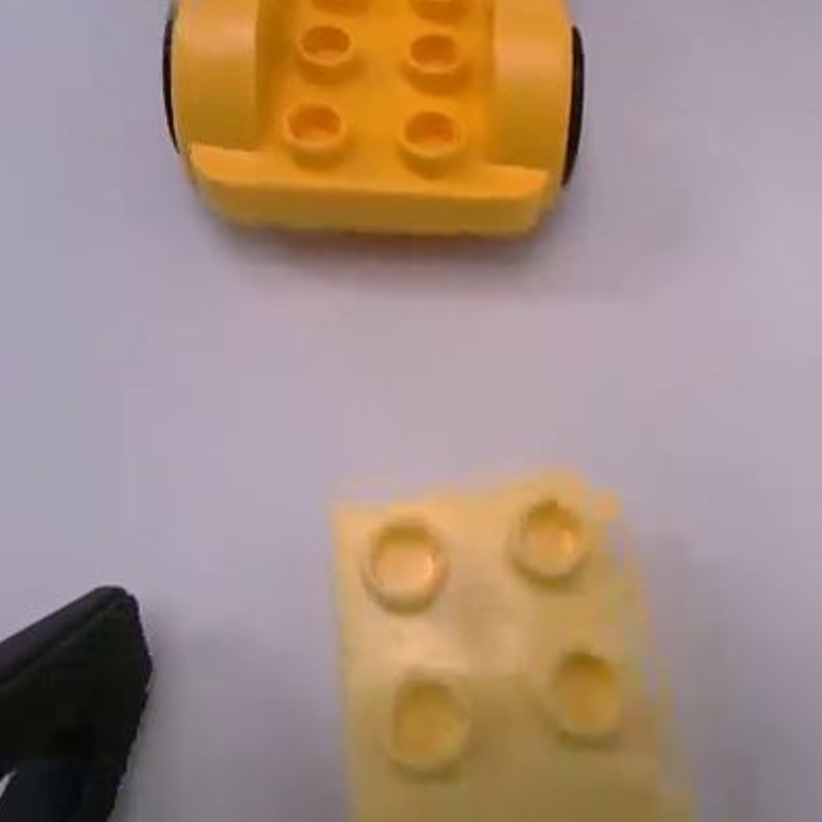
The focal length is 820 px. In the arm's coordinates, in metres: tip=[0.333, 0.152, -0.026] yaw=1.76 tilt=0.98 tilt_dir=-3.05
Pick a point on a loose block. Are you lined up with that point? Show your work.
Loose block: pixel (508, 658)
Spot straight below the gripper: (532, 630)
Offset right in the picture ≈ -0.004 m
Offset up in the picture ≈ -0.003 m
Picture right, in the arm's axes = (cos(yaw), sin(yaw)) = (cos(1.76), sin(1.76)) = (-0.188, 0.982)
Picture up, in the arm's axes = (-sin(yaw), cos(yaw)) = (-0.982, -0.188)
Move = offset right × picture right + offset up × picture up = -0.004 × (-0.188, 0.982) + (-0.003) × (-0.982, -0.188) = (0.004, -0.003) m
New position = tip + move = (0.333, 0.152) + (0.004, -0.003) = (0.337, 0.149) m
Length of the move = √(0.004² + (-0.003)²) = 0.005 m
Lined up (within 0.02 m)? 0.005 < 0.02, so yes
